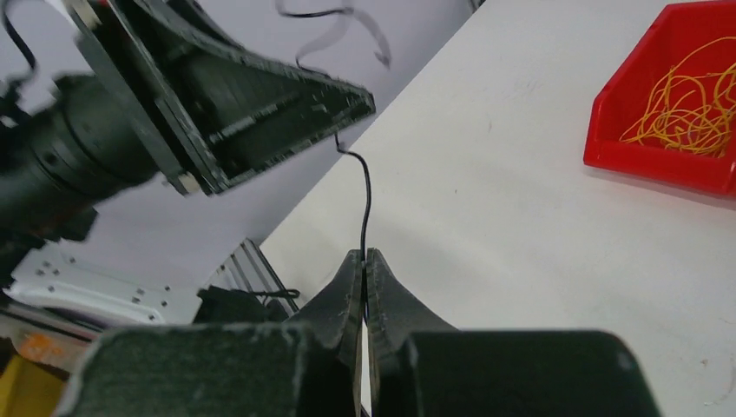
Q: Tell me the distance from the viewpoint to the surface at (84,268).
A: approximately 40.5 cm
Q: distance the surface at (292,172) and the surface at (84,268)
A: approximately 42.1 cm
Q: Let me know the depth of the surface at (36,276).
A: approximately 38.2 cm
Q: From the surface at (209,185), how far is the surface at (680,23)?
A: approximately 48.2 cm
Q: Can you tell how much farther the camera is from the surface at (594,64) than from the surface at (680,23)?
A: approximately 12.7 cm
